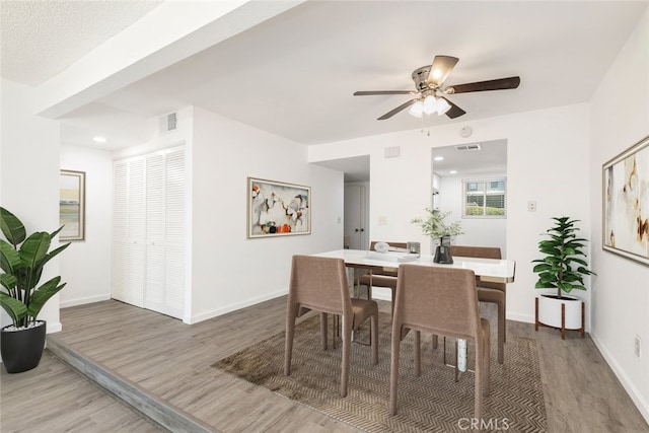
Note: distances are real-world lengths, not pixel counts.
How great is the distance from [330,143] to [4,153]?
3.94 metres

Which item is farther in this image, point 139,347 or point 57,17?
point 139,347

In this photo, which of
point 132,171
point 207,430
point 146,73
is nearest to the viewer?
point 207,430

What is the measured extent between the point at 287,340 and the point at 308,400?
449 millimetres

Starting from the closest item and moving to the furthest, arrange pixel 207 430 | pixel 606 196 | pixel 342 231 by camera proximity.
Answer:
pixel 207 430 → pixel 606 196 → pixel 342 231

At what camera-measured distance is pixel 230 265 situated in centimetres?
395

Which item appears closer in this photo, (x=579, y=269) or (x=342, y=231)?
(x=579, y=269)

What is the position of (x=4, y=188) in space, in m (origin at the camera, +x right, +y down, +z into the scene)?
(-2.91, -0.26, 2.71)

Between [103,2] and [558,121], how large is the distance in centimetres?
434

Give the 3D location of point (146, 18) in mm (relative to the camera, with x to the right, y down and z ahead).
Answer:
(-1118, -1242, 1876)

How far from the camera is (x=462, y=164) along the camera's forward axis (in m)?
6.32

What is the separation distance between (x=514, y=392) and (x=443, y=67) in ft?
7.62

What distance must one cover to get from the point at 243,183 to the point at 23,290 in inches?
95.7

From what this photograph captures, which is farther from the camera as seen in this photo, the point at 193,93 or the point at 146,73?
the point at 193,93

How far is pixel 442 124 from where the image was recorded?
13.5 feet

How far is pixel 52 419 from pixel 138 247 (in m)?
2.64

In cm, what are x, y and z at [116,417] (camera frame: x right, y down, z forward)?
(-135, 130, 194)

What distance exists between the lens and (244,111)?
3.63 meters

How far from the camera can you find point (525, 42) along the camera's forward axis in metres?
2.16

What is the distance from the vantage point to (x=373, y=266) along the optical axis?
7.30 feet

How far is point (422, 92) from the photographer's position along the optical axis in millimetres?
2496

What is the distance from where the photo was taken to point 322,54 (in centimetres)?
233

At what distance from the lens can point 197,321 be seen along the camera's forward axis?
350 cm
